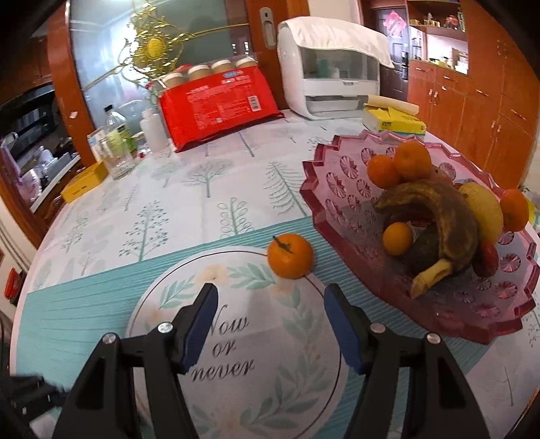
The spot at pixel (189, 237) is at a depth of 23.5 centimetres.
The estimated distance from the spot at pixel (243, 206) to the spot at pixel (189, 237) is 7.8 centimetres.
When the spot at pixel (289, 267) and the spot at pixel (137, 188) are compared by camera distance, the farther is the spot at pixel (137, 188).
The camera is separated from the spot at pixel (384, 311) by 14.6 centimetres.
